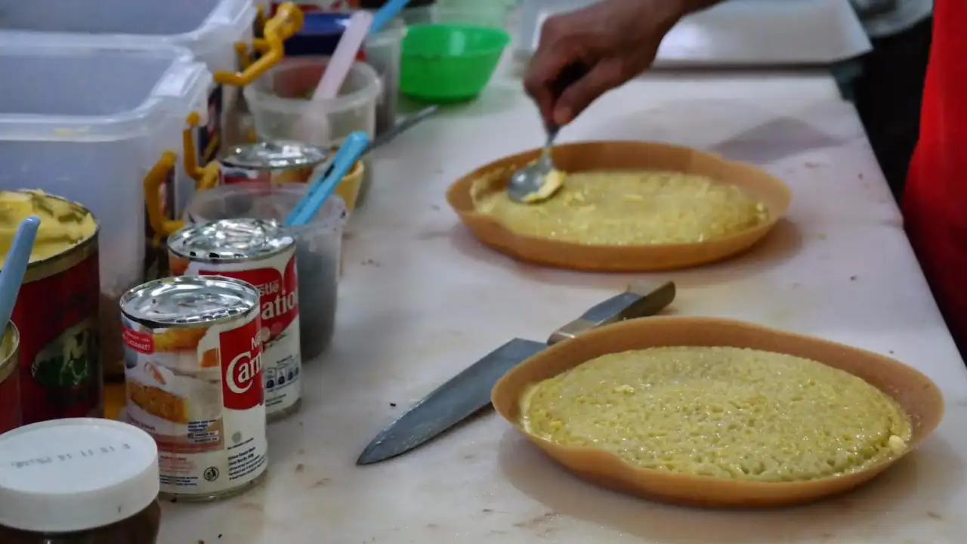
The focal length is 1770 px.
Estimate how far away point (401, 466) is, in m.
1.000
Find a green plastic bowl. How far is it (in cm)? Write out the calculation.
Location: (449, 61)
Endpoints: (400, 75), (510, 41)
Size in the image = sqrt((510 - 400)^2 + (75 - 41)^2) = 115 px
Physical size ≈ 10.9 cm
Depth = focal length * physical size / size in the image = 1770 * 10.9 / 115 = 167.8 cm
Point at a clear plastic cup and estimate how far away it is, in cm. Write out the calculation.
Location: (307, 248)
Endpoints: (242, 184), (334, 331)
Size in the image = sqrt((334 - 242)^2 + (331 - 184)^2) = 173 px
Physical size ≈ 10.8 cm
Depth = focal length * physical size / size in the image = 1770 * 10.8 / 173 = 110.5 cm
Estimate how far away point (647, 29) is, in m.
1.417
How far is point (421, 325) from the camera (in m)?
1.172
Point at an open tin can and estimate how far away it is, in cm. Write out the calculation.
Location: (272, 162)
Endpoints: (221, 166), (328, 157)
Size in the image = sqrt((328 - 221)^2 + (166 - 157)^2) = 107 px
Physical size ≈ 7.0 cm
Depth = focal length * physical size / size in the image = 1770 * 7.0 / 107 = 115.8 cm
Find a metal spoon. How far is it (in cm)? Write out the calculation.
Location: (545, 164)
Endpoints: (523, 202), (576, 64)
Size in the image = sqrt((576 - 523)^2 + (202 - 64)^2) = 148 px
Physical size ≈ 11.5 cm
Depth = focal length * physical size / size in the image = 1770 * 11.5 / 148 = 137.5 cm
